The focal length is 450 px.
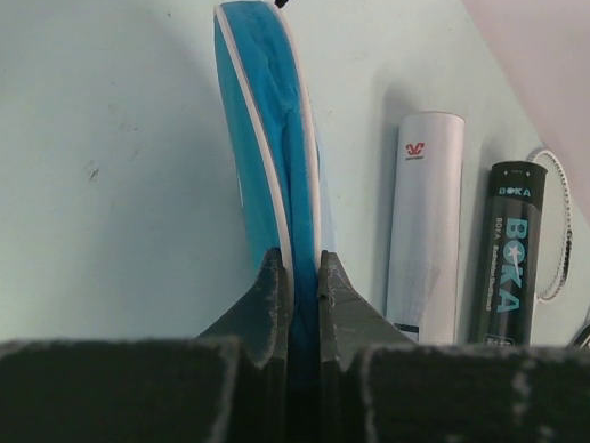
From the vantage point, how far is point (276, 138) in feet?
0.441

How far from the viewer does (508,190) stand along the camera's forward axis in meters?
0.538

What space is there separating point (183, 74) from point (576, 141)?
2.056 feet

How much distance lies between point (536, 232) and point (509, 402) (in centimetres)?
57.3

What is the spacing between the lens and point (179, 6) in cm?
32.0

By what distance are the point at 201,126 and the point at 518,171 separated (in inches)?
15.88

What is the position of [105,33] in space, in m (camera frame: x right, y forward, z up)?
(-0.123, 0.289, 0.122)

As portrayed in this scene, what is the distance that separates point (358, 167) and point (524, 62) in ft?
1.140

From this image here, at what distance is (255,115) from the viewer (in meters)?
0.136

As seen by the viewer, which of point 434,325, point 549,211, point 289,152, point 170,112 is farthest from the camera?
point 549,211

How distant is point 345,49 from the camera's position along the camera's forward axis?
42.4 centimetres

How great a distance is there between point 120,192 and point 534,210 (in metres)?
0.469

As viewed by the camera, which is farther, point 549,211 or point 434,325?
point 549,211

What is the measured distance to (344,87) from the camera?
422 millimetres

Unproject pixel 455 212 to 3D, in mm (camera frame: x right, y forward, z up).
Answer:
(156, 425, 8)

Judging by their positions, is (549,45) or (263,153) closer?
(263,153)

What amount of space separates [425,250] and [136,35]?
299mm

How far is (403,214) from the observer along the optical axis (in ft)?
1.414

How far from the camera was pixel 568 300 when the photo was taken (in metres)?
0.736

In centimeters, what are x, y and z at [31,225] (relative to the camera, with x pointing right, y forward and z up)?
(-15.3, 26.4, -0.2)

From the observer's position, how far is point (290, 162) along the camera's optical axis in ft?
0.433

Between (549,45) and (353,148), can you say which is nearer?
(353,148)

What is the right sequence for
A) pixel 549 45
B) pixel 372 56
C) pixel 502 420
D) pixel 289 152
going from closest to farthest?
1. pixel 502 420
2. pixel 289 152
3. pixel 372 56
4. pixel 549 45
